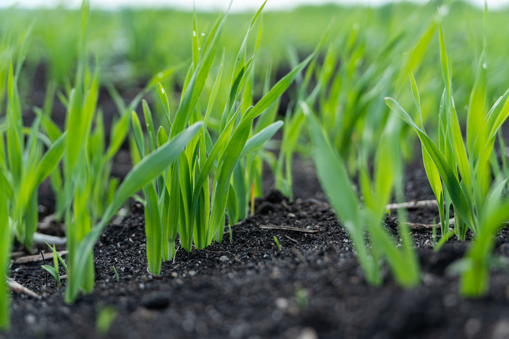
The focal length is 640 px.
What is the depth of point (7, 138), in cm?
39.9
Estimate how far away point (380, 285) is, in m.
0.296
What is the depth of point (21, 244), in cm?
45.4
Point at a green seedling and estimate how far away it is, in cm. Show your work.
Location: (370, 205)
Edges: (302, 103), (405, 286)
Size in the image = √((405 − 302)² + (286 − 103)²) = 210 px
True size ≈ 9.3 cm
Depth = focal length × true size / size in the image = 640 × 9.3 / 210 = 28.3 cm
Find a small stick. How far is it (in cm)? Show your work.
Location: (36, 257)
Edges: (11, 262), (68, 251)
Size in the image = √((68 − 11)² + (262 − 251)²) = 58 px
True size ≈ 3.9 cm
Depth = focal length × true size / size in the image = 640 × 3.9 / 58 = 43.0 cm
